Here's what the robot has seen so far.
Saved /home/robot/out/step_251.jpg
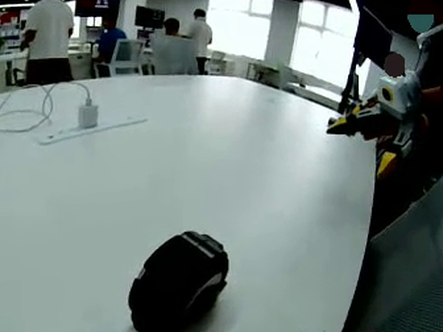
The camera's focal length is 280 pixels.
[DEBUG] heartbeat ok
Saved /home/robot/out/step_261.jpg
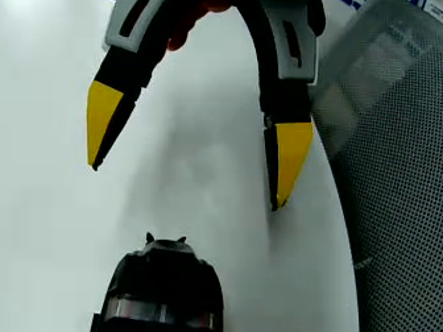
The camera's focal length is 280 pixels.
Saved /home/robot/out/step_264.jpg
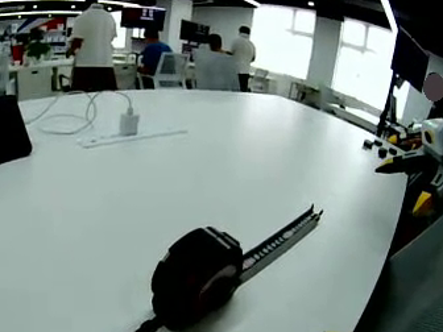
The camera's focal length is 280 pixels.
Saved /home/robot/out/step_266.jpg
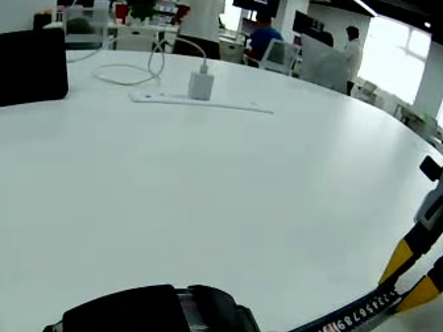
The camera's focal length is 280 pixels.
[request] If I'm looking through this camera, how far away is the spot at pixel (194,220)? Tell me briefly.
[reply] The spot at pixel (194,220) sits about 23cm away.
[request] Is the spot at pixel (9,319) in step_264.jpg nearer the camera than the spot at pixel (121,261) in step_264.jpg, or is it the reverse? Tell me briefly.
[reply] Looks like the spot at pixel (9,319) in step_264.jpg.
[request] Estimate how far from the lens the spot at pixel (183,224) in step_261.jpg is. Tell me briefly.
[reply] Around 20cm.
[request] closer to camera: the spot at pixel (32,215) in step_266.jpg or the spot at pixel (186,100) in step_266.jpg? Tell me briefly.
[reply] The spot at pixel (32,215) in step_266.jpg, by the look of it.
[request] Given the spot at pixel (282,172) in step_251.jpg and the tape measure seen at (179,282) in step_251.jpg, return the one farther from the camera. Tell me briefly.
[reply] The spot at pixel (282,172) in step_251.jpg is further.
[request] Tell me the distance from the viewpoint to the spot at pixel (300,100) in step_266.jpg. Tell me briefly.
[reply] The camera is 81cm from the spot at pixel (300,100) in step_266.jpg.
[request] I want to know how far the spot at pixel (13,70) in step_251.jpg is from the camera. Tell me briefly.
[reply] About 259cm.
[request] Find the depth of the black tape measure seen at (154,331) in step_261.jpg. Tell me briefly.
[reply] Close to 7cm.
